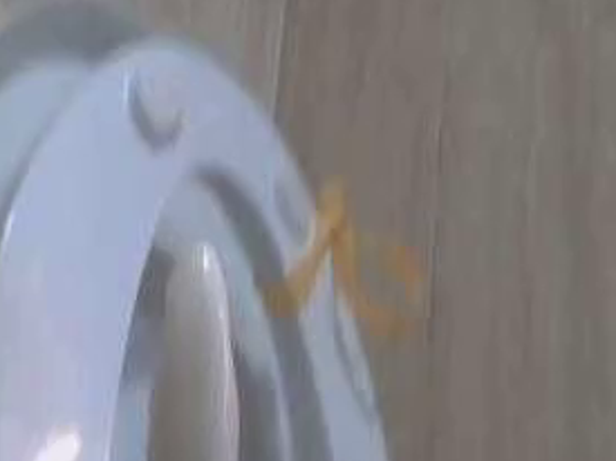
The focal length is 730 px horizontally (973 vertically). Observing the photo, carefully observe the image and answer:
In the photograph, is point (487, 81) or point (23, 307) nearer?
point (23, 307)

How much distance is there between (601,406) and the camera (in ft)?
2.65

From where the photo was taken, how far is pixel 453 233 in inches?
37.23

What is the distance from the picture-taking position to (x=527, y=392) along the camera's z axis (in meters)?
0.85

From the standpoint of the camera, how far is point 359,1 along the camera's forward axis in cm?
111.6

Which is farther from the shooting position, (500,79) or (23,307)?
(500,79)

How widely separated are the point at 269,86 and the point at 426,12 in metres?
0.23

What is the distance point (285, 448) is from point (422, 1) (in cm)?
67.9

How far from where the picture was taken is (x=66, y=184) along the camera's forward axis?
0.33 metres

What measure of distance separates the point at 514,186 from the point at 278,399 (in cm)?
50.7

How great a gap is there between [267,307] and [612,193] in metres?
0.51

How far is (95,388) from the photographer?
1.030ft

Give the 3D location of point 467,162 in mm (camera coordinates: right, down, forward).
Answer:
(188, -61, 960)

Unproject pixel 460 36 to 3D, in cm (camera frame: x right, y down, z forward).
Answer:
(18.8, -18.7, 101.3)

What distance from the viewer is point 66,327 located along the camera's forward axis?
308mm

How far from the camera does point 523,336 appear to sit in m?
0.87

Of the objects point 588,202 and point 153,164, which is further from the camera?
point 588,202
